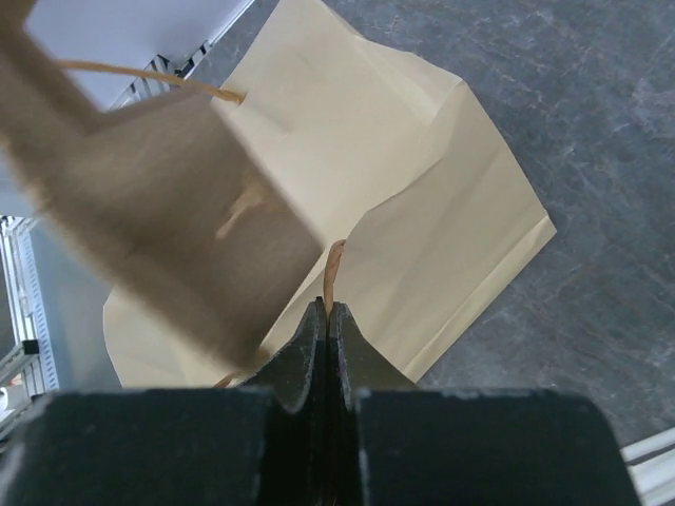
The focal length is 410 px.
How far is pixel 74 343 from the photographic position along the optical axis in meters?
0.739

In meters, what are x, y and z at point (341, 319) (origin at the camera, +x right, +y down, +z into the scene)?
(0.002, 0.020, 0.123)

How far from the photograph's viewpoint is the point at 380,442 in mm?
32

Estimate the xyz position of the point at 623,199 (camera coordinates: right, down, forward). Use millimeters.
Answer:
(245, -46, 347)

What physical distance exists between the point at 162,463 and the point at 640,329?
1.320ft

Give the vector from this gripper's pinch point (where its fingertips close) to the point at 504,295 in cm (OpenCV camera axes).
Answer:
(16.1, 1.9, 23.8)

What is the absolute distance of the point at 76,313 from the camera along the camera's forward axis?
0.744 meters

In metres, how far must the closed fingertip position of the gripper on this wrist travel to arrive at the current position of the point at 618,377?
0.312

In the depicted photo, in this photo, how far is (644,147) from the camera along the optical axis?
1.125 feet

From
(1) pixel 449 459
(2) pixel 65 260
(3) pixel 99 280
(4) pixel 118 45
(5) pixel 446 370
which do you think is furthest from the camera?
(2) pixel 65 260

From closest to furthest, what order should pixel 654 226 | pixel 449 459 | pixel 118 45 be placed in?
pixel 449 459 → pixel 654 226 → pixel 118 45

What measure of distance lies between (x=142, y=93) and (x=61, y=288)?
1.309 ft

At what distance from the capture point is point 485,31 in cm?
42.0

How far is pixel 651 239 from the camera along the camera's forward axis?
0.335m

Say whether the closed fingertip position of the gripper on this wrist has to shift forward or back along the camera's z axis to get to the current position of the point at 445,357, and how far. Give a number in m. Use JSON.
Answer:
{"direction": "forward", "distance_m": 0.260}

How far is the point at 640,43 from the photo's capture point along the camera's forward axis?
352mm

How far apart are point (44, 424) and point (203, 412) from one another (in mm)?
13

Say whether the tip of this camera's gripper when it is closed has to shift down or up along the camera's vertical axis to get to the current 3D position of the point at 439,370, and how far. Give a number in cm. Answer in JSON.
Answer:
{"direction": "down", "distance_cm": 9.6}

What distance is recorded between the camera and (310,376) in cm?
8.3

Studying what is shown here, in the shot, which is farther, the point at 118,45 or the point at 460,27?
the point at 118,45

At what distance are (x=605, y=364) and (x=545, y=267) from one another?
9.3 centimetres

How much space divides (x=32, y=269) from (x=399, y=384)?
98.4cm

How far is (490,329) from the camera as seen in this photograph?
1.280 feet

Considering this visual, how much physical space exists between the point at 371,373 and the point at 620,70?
40.9 centimetres

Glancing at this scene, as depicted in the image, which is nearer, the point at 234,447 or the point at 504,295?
the point at 234,447

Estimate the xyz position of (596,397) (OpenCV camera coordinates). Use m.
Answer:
(0.219, 0.121, 0.343)

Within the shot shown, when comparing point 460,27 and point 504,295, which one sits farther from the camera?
point 460,27
